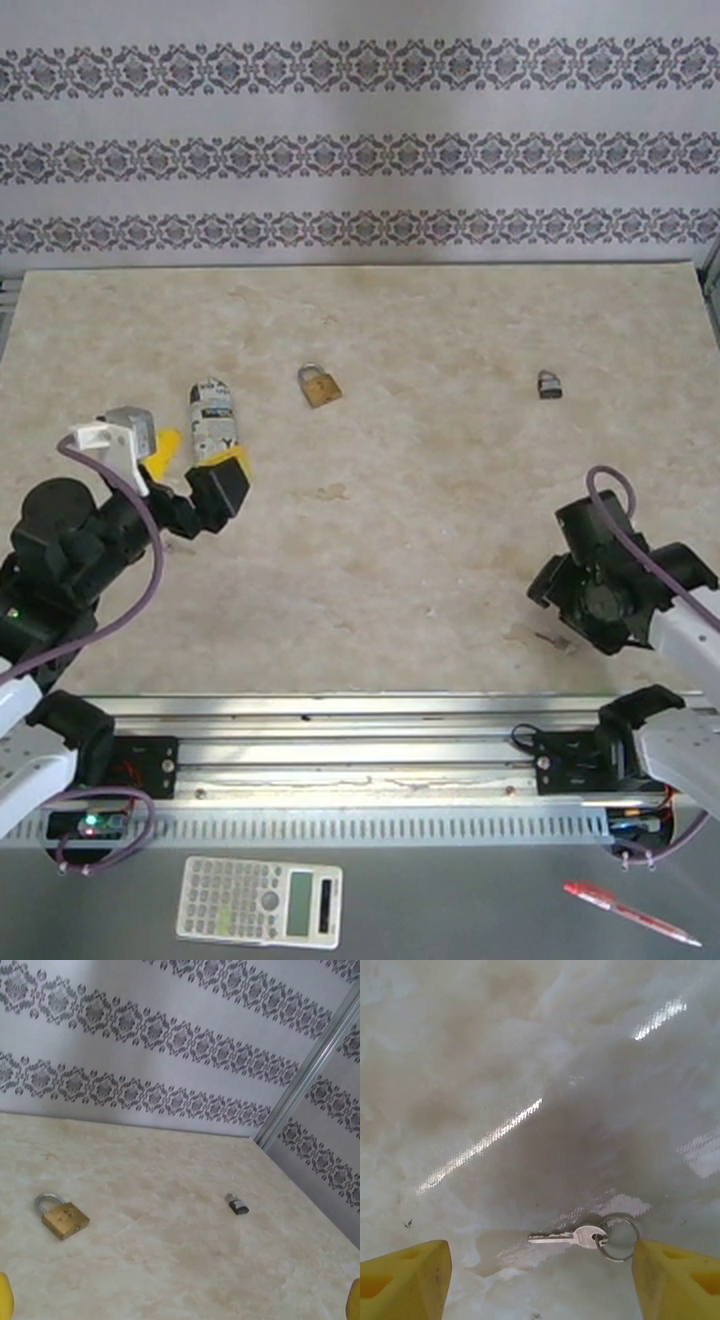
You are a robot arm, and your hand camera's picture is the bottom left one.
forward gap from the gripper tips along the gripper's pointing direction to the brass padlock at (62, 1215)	29.5 centimeters.
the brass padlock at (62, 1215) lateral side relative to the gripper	Left.
